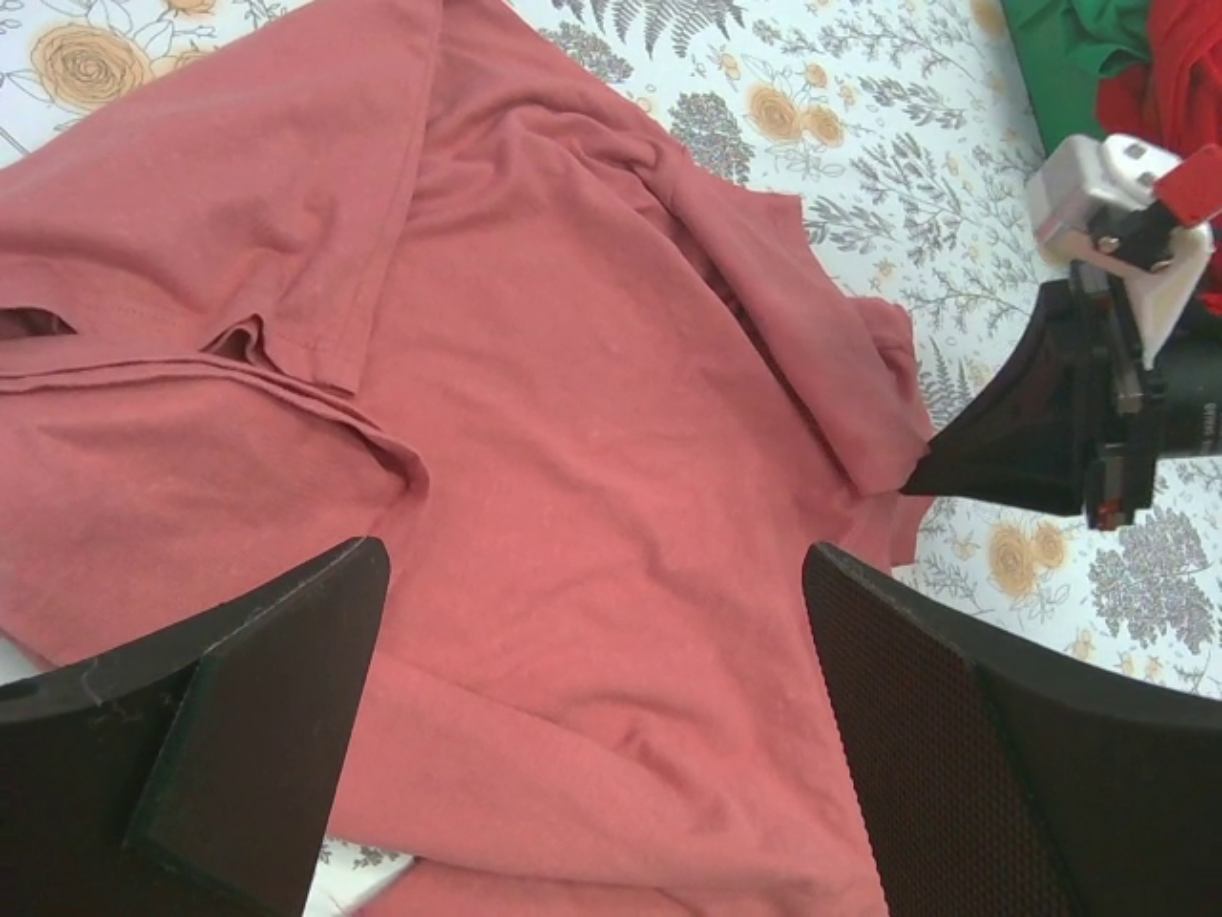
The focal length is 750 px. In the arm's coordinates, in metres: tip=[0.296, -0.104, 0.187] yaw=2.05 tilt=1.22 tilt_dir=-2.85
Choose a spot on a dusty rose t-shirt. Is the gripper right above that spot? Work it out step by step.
Dusty rose t-shirt: pixel (384, 277)
Spot straight below the gripper: (397, 623)
Offset right in the picture ≈ -0.019 m
Offset up in the picture ≈ 0.146 m
Picture right, in the arm's axes = (cos(yaw), sin(yaw)) = (cos(2.05), sin(2.05)) = (-0.461, 0.887)
Picture up, in the arm's axes = (-sin(yaw), cos(yaw)) = (-0.887, -0.461)
Move = offset right × picture right + offset up × picture up = -0.019 × (-0.461, 0.887) + 0.146 × (-0.887, -0.461) = (-0.121, -0.084) m
New position = tip + move = (0.296, -0.104) + (-0.121, -0.084) = (0.175, -0.188) m
Length of the move = √((-0.121)² + (-0.084)²) = 0.147 m
Lined up (within 0.02 m)? 0.147 ≥ 0.02, so no
